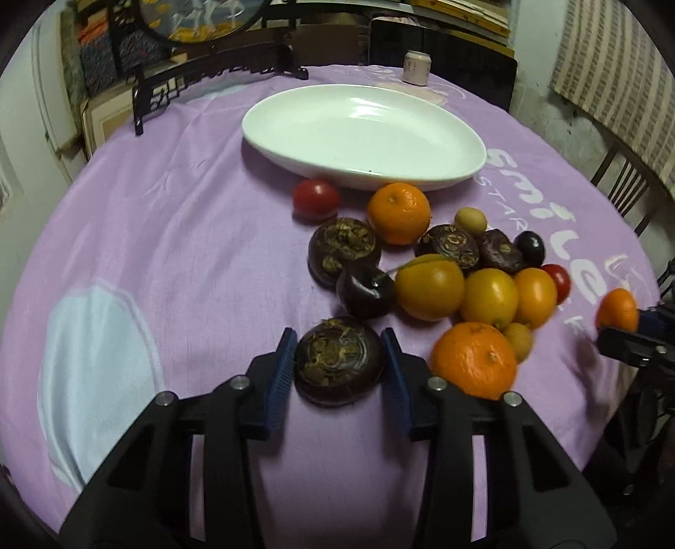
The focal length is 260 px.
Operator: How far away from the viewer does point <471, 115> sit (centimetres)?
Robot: That's 37 centimetres.
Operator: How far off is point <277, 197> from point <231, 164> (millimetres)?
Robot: Best guess: 69 millimetres.
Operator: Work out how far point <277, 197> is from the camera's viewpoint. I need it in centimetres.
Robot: Approximately 19 centimetres.
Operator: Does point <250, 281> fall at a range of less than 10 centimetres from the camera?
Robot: No.
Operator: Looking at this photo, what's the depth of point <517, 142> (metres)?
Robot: That's 0.32 metres.
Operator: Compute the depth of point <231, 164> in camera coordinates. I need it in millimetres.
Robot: Roughly 213 millimetres.
